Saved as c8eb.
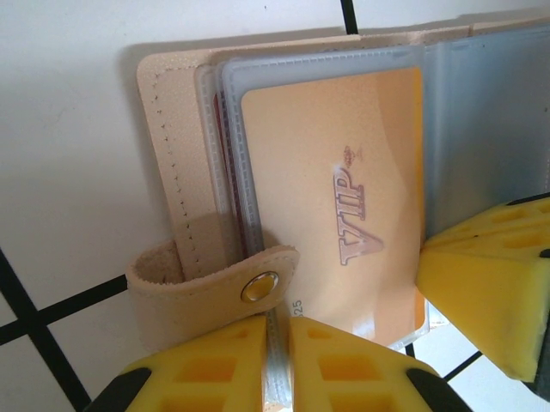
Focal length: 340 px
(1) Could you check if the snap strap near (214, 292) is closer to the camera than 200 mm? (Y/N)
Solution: Y
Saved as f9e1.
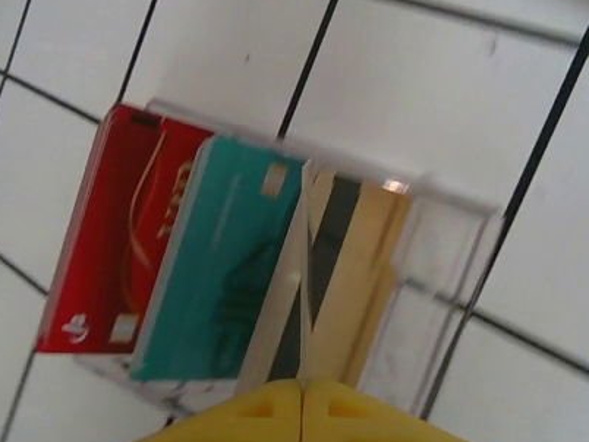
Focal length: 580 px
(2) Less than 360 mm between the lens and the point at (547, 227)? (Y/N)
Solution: Y
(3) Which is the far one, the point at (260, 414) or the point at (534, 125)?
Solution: point at (534, 125)
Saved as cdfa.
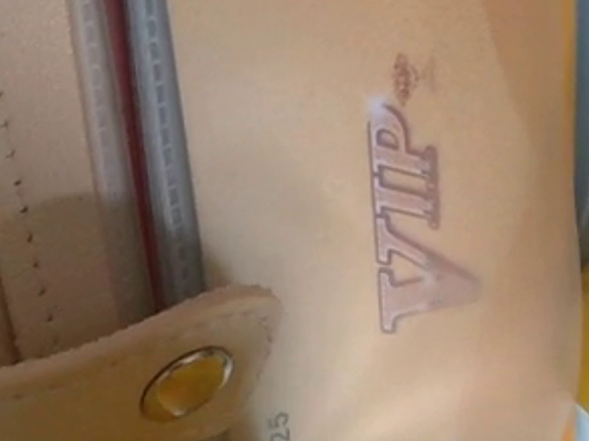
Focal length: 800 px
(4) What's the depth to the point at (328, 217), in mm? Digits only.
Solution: 89
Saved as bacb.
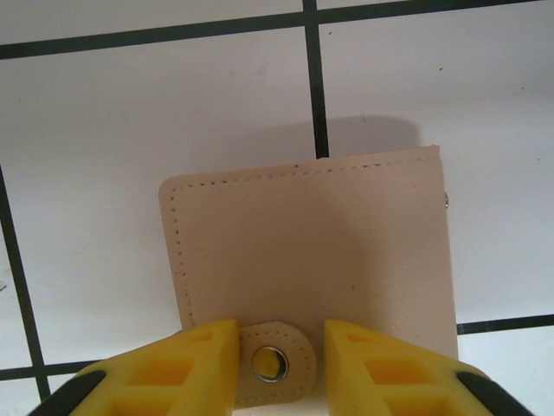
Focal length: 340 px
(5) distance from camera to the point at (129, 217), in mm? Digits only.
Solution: 105
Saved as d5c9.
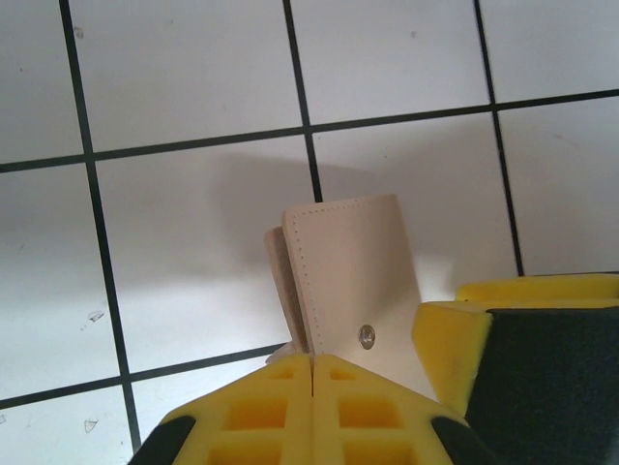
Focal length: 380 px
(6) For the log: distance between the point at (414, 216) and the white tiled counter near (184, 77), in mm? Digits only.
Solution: 128
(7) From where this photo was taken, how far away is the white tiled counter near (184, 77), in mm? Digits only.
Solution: 175
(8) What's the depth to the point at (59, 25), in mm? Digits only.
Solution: 168
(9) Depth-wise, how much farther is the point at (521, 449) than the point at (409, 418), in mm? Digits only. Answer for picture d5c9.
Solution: 32
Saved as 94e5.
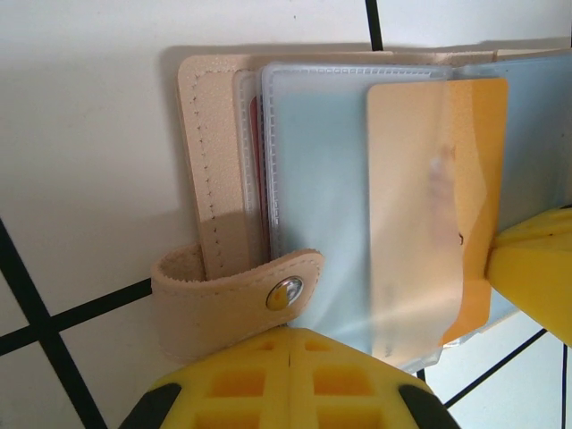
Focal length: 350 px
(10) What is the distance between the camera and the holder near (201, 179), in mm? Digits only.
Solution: 78
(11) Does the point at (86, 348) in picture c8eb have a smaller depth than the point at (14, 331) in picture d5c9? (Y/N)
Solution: Y
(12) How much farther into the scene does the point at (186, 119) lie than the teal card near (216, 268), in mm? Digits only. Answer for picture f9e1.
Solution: 77
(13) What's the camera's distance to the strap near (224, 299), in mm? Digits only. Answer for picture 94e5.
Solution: 74
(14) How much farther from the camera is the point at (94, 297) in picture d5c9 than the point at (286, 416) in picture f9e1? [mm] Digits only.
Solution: 89
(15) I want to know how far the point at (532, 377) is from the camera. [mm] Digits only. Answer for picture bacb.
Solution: 114
